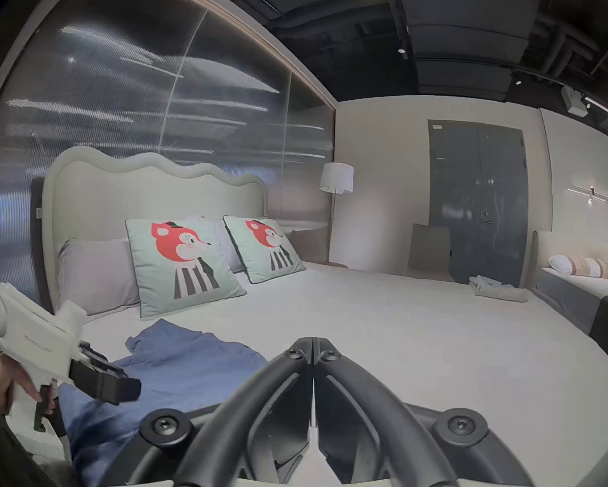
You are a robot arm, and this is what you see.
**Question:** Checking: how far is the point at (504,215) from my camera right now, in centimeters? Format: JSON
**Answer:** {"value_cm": 186.8}

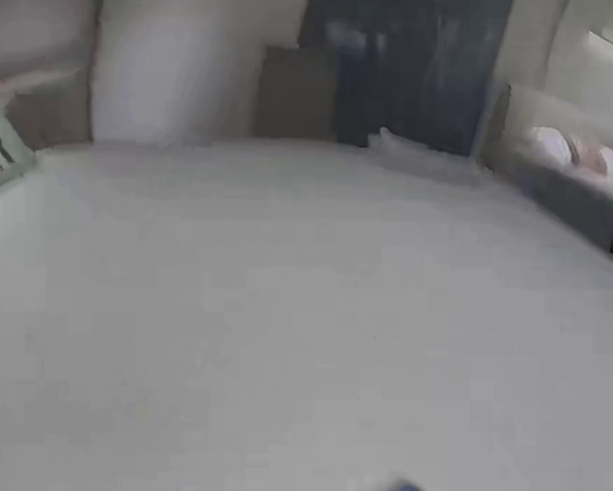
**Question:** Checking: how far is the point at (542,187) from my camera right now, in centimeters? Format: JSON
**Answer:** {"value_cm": 220.3}

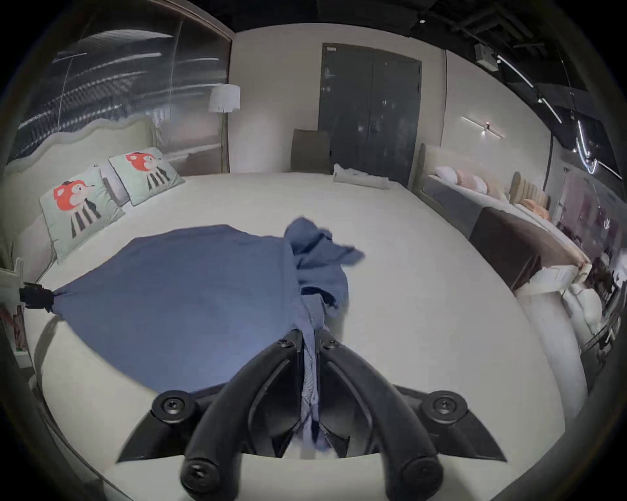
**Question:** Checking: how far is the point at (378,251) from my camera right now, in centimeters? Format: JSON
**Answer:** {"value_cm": 38.6}

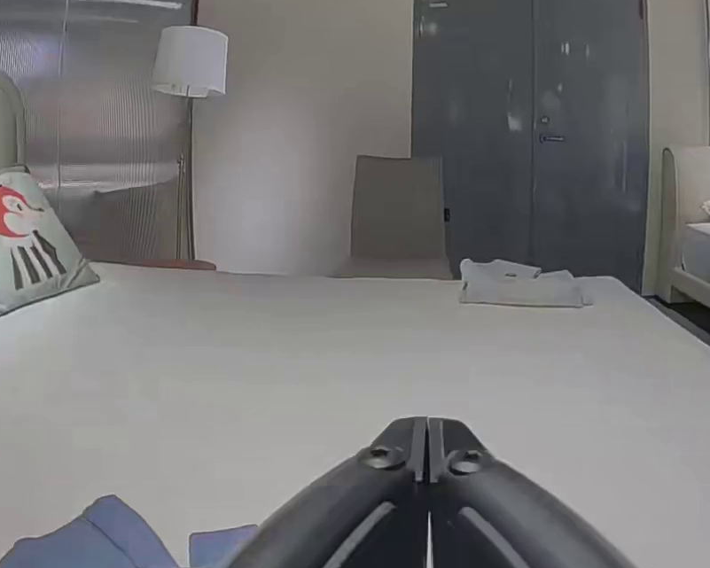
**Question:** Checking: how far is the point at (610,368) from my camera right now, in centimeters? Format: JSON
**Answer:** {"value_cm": 73.6}

